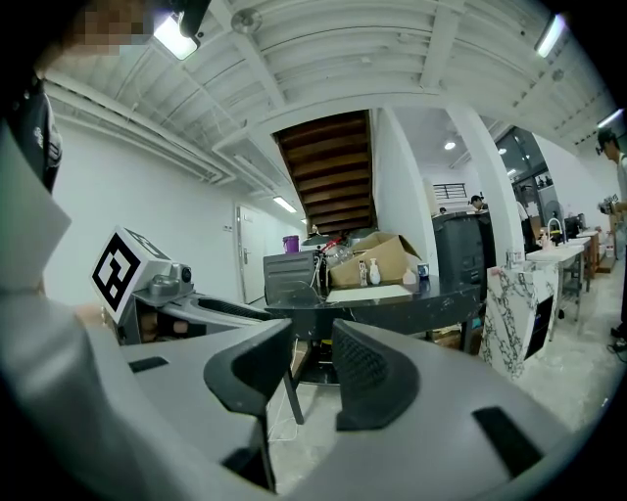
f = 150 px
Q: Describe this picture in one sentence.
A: A fisheye view from behind a gripper's two jaws shows a white-walled indoor workspace with a cluttered dark table, a staircase overhead and several people in the background.
Q: Please report how much more distance separates the camera from point (359, 203) than from point (383, 126). Answer in metres.
A: 1.17 metres.
Q: closer to camera: the bottles @ (374, 273) or point (191, 304)?
A: Point (191, 304).
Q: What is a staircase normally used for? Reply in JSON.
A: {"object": "staircase", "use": "walking up or down between floors"}
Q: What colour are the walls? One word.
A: White
